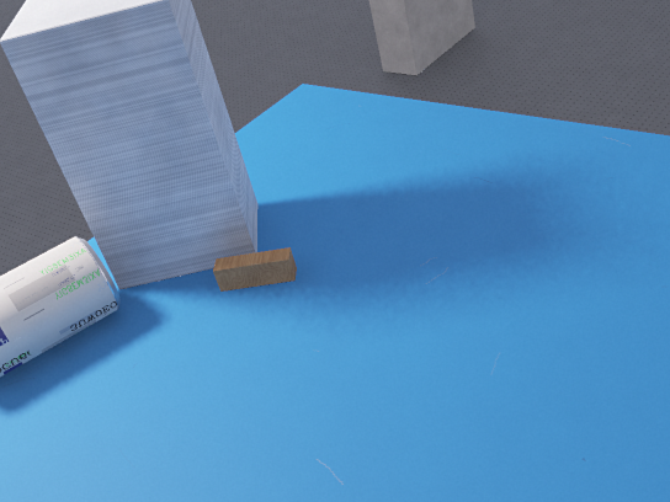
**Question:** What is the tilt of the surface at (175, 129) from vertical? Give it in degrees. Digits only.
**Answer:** 0

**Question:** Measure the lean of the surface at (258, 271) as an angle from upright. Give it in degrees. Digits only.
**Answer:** 1

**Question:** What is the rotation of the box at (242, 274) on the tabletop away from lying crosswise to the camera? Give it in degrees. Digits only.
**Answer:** 3

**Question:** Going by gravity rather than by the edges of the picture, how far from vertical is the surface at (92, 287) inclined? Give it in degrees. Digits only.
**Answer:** 17

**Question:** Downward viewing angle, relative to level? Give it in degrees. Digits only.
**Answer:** 35

